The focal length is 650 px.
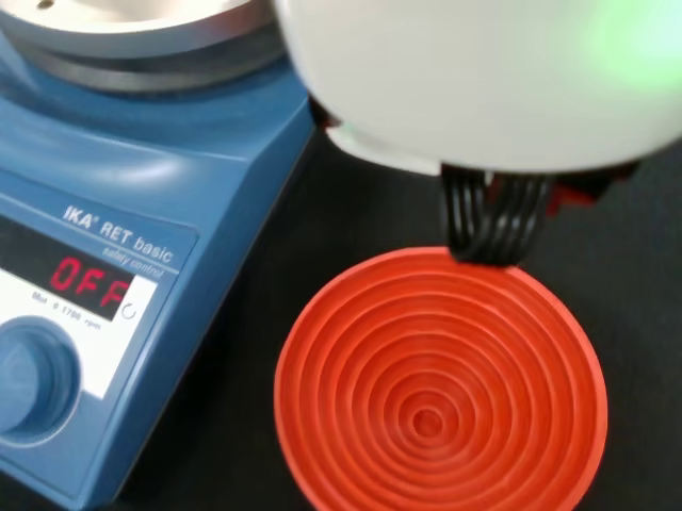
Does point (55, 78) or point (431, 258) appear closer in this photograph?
point (431, 258)

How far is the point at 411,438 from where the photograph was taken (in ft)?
0.726

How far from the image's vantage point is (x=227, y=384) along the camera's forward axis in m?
0.243

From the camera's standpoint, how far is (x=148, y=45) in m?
0.216

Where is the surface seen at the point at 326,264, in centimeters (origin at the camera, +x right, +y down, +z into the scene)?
(-0.7, 0.3, 26.4)

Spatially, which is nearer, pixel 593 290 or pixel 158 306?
pixel 158 306

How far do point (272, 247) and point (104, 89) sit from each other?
0.285 ft

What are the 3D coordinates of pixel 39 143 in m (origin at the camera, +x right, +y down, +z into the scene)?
(-0.109, -0.041, 0.235)

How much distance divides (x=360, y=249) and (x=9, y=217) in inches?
5.10

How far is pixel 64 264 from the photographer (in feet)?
0.724

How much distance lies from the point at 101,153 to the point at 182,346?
7.4 cm

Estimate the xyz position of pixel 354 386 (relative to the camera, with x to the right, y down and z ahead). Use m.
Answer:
(0.003, 0.043, 0.214)

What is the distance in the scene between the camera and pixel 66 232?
0.224 m

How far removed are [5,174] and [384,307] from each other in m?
0.143

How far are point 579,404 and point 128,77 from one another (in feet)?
0.612

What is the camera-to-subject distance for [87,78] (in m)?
0.238

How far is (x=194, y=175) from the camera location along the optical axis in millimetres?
222

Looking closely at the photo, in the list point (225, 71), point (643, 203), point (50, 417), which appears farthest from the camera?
point (643, 203)

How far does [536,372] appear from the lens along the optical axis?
208 mm

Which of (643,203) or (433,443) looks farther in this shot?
(643,203)

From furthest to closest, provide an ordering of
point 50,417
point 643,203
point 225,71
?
1. point 643,203
2. point 225,71
3. point 50,417

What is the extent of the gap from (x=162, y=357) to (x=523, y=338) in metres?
0.117

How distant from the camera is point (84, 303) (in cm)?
21.6
